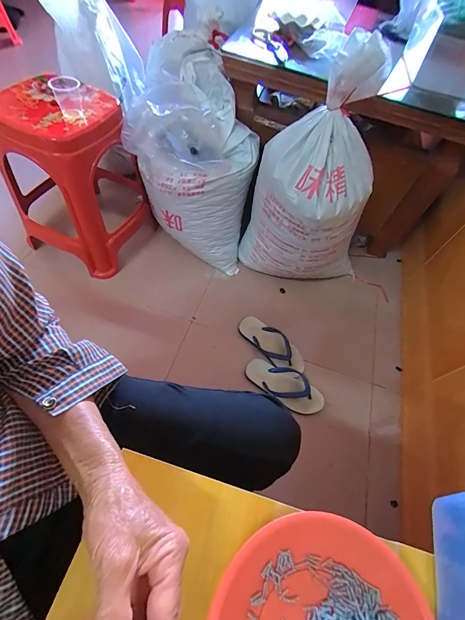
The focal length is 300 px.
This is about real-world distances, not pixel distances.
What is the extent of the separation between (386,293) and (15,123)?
3.938ft

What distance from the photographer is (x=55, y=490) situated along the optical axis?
0.33m

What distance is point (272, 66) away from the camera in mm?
774

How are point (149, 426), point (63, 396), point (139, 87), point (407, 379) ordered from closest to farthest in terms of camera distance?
point (63, 396) < point (149, 426) < point (407, 379) < point (139, 87)

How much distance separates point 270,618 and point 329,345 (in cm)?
78.7

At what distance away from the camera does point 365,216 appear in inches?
43.12

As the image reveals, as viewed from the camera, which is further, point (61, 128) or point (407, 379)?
point (407, 379)

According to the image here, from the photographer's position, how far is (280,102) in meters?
1.09

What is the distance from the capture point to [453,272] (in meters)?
0.90

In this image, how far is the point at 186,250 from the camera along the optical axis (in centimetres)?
107.2

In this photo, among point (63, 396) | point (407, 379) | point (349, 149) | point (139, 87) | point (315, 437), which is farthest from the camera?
point (139, 87)

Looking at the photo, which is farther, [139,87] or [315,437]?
[139,87]

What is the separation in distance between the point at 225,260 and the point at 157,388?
66.5cm

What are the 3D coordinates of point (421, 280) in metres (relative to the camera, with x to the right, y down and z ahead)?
(0.638, -0.098, 1.027)

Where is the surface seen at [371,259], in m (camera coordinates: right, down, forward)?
(0.540, -0.196, 1.186)

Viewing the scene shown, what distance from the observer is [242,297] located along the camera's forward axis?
1019 mm

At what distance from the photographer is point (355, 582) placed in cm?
28.3

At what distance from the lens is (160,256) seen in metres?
1.07

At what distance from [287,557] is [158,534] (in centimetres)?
13.4

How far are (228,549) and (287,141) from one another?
31.97 inches

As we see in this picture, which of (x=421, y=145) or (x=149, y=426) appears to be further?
(x=421, y=145)

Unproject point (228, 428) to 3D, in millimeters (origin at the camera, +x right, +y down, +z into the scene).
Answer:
(-6, 171, 439)

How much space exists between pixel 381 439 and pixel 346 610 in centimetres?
62.8
